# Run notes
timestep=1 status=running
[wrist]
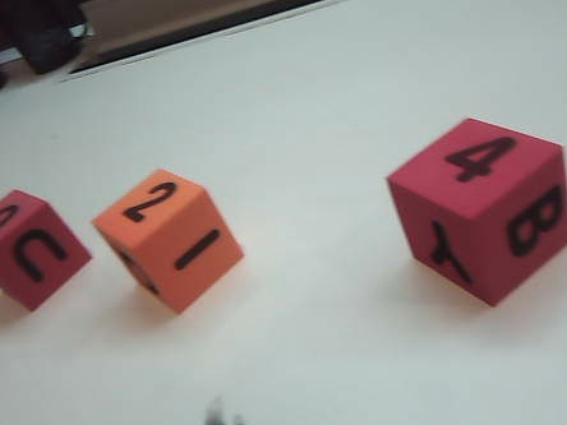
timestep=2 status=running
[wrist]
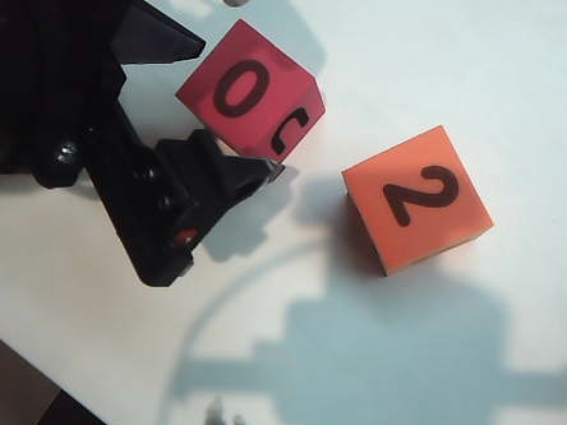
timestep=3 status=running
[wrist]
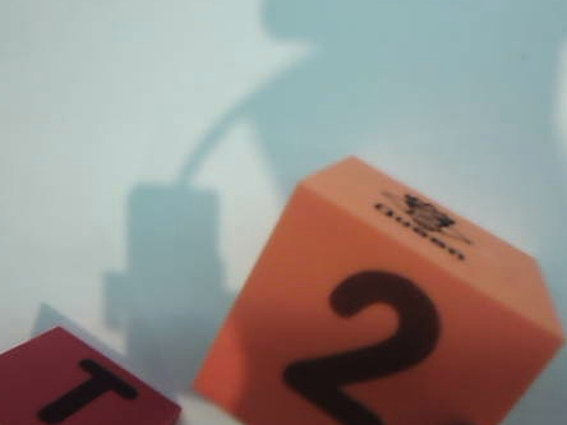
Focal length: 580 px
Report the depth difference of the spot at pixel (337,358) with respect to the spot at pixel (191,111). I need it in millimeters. -58 millimetres
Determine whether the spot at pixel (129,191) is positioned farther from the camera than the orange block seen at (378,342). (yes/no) Yes
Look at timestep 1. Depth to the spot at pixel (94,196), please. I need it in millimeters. 462 millimetres
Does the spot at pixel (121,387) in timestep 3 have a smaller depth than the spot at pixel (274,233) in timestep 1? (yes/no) Yes
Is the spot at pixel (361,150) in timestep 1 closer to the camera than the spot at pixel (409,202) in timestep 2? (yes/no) No
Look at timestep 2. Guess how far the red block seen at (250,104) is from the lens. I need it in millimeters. 283 millimetres
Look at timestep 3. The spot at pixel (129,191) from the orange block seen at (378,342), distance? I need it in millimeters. 102 millimetres
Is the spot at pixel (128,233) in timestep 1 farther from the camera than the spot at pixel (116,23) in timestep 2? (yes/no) Yes
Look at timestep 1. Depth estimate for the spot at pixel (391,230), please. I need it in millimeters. 303 millimetres
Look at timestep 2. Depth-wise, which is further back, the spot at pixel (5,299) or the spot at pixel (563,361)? The spot at pixel (5,299)
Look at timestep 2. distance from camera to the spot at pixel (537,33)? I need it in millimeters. 315 millimetres
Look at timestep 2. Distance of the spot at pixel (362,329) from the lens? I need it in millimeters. 305 millimetres
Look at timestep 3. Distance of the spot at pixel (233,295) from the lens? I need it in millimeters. 174 millimetres
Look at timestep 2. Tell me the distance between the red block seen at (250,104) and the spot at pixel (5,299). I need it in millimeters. 189 millimetres
